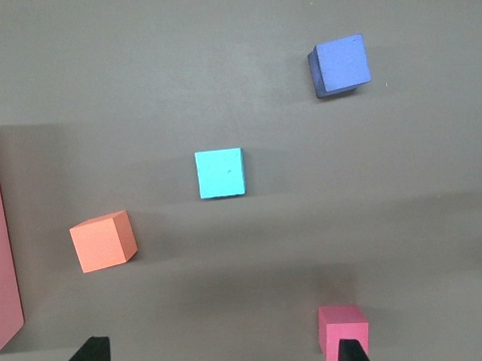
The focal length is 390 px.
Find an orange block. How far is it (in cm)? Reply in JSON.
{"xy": [104, 241], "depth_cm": 50.3}
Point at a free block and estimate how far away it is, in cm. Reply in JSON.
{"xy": [339, 321], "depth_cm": 53.9}
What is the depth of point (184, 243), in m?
0.569
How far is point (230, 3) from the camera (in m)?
0.520
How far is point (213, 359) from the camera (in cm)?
59.8
